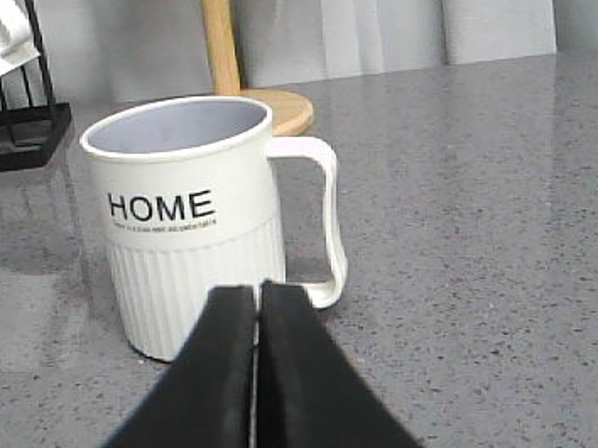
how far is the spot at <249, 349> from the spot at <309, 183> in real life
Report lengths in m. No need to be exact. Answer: 0.44 meters
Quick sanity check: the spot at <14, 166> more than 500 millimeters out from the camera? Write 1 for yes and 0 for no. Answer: 1
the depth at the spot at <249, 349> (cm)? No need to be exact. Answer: 10 centimeters
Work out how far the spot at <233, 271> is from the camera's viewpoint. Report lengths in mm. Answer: 345 millimeters
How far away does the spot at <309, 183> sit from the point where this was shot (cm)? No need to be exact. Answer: 54 centimeters
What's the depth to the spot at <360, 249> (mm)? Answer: 446 millimeters
